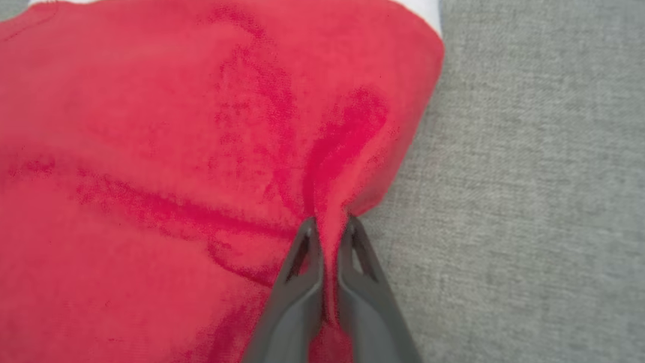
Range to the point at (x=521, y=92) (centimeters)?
11.9 cm
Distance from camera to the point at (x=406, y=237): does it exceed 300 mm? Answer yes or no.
no
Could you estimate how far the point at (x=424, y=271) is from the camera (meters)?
0.103 m
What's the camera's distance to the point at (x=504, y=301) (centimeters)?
9.7 cm
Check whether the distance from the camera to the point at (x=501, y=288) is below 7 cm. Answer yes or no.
no
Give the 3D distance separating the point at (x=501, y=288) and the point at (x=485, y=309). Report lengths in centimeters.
0.7 cm
